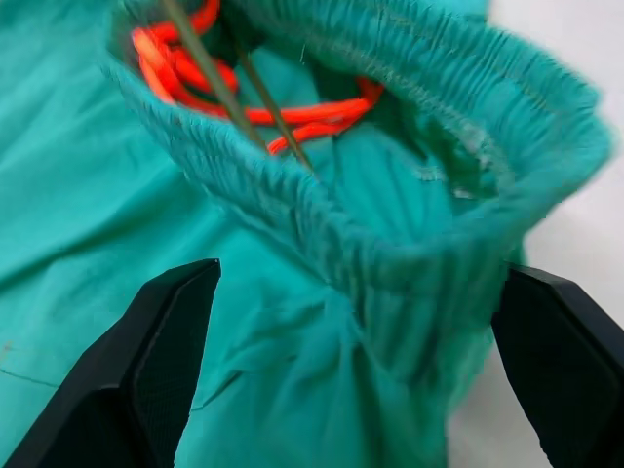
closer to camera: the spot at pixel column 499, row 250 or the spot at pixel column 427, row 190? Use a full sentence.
Of the spot at pixel column 499, row 250 and the spot at pixel column 427, row 190, the camera is closer to the spot at pixel column 499, row 250.
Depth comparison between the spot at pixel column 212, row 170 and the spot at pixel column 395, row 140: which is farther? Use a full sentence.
Comparing the spot at pixel column 395, row 140 and the spot at pixel column 212, row 170, the more distant object is the spot at pixel column 395, row 140.
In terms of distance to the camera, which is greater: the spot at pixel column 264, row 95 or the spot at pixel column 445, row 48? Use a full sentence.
As for the spot at pixel column 264, row 95 and the spot at pixel column 445, row 48, the farther away is the spot at pixel column 264, row 95.
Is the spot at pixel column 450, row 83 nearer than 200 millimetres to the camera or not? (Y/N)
Y.
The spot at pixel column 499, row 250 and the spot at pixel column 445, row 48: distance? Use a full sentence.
Taking depth into account, the spot at pixel column 499, row 250 and the spot at pixel column 445, row 48 are 66 millimetres apart.
